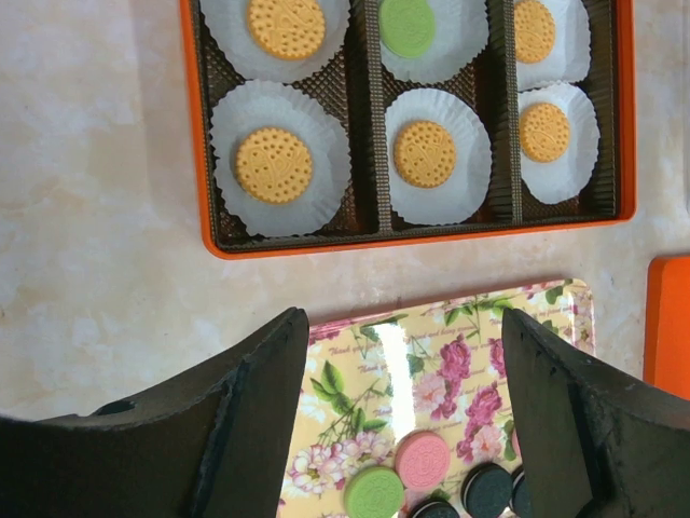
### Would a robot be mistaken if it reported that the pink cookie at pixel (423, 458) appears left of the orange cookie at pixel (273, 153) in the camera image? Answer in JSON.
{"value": "yes"}

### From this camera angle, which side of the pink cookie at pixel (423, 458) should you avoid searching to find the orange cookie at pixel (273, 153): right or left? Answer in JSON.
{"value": "right"}

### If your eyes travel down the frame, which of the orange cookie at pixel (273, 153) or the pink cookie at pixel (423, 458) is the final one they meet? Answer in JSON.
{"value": "the pink cookie"}

